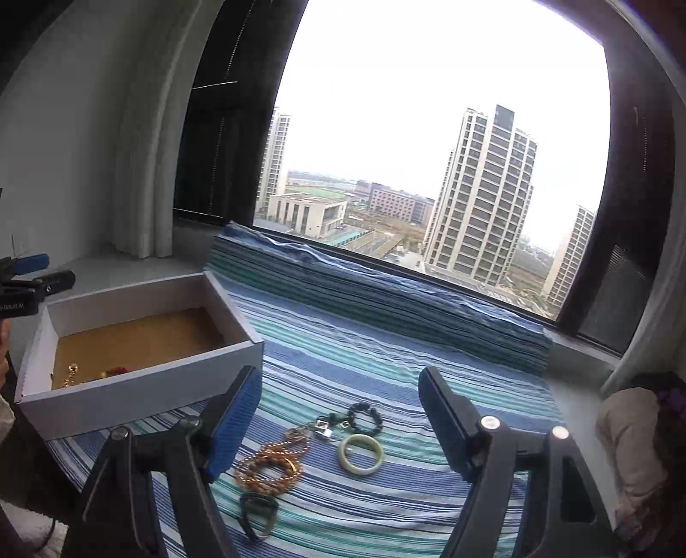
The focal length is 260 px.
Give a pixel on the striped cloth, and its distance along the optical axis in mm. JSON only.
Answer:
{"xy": [386, 369], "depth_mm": 592}

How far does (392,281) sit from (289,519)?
0.65 meters

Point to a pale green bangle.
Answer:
[361, 455]

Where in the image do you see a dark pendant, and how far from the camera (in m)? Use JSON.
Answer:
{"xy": [257, 513], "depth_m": 0.238}

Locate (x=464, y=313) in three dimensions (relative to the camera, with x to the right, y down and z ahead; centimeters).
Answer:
(36.6, 5.1, 70.7)

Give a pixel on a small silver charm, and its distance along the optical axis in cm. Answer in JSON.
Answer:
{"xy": [324, 429], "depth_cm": 40.9}

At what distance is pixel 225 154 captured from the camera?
2.778 feet

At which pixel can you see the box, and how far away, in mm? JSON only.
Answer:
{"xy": [142, 389], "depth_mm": 300}

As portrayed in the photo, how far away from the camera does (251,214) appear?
3.016 feet

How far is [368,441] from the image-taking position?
40.0cm

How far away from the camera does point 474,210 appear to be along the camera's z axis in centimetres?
76.0

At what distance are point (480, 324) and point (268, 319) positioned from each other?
603 millimetres

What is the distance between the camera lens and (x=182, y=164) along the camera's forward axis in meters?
0.89

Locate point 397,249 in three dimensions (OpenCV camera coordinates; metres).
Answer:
(0.197, -0.158, 0.876)

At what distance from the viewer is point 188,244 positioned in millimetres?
872

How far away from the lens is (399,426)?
0.45m

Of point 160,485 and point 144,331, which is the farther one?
point 144,331

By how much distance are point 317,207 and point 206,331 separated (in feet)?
1.85

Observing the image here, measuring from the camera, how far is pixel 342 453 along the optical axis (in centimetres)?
36.5

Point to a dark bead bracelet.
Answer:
(365, 419)

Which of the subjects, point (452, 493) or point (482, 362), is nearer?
point (452, 493)

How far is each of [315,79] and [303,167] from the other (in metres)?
0.35

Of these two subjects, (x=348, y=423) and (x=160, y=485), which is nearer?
(x=160, y=485)
